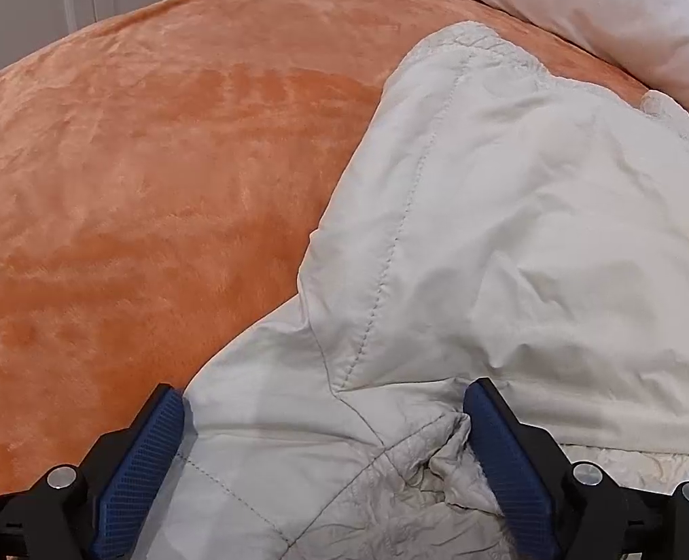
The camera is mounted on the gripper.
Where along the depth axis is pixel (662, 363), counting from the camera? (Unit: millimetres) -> 94 millimetres
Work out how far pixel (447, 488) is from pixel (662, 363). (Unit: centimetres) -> 7.2 centimetres
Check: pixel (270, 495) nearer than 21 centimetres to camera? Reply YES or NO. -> YES
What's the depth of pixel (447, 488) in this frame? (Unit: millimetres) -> 97 millimetres
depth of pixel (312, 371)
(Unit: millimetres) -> 114 millimetres
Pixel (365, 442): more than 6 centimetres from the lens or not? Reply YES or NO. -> YES
